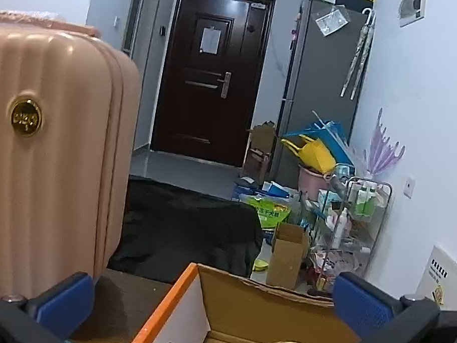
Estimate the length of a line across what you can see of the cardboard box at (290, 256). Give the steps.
Real span ≈ 17.0 cm
Endpoints: (272, 253), (303, 259)
Span in the image = √((303 - 272)² + (259 - 253)²) = 32 px
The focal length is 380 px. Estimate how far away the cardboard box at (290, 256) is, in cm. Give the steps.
Distance from the camera = focal length × real span / span in the image = 380 × 17.0 / 32 = 201.9 cm
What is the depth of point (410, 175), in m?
1.588
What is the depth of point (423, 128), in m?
1.516
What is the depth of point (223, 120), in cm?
446.8
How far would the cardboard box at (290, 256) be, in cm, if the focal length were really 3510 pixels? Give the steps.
Distance from the camera = focal length × real span / span in the image = 3510 × 17.0 / 32 = 1864.7 cm
